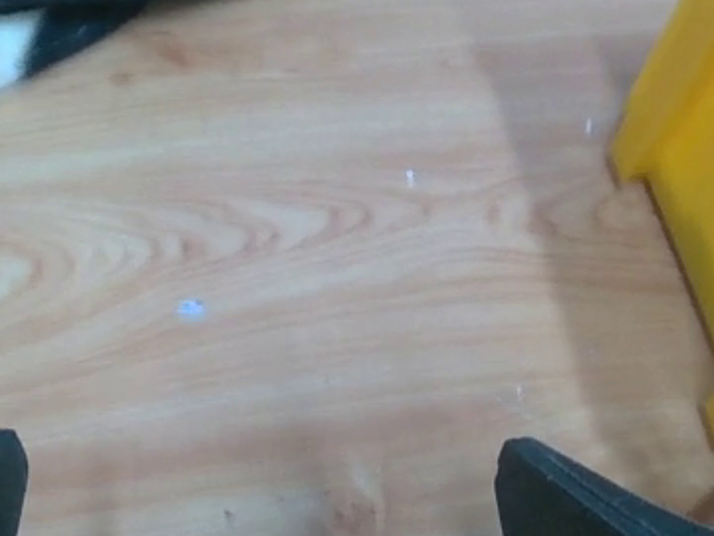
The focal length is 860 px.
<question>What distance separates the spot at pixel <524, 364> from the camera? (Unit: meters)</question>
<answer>About 0.239 meters.</answer>
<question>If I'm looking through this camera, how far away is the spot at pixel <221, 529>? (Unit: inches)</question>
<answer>It's roughly 8.0 inches from the lens.</answer>
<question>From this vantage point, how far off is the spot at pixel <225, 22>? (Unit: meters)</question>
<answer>Approximately 0.307 meters.</answer>
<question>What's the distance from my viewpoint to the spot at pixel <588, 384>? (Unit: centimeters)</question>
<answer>Approximately 23.8 centimeters.</answer>
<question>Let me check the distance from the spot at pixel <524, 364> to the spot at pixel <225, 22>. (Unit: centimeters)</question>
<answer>About 16.1 centimeters.</answer>
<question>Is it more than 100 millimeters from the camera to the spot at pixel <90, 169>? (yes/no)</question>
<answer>yes</answer>
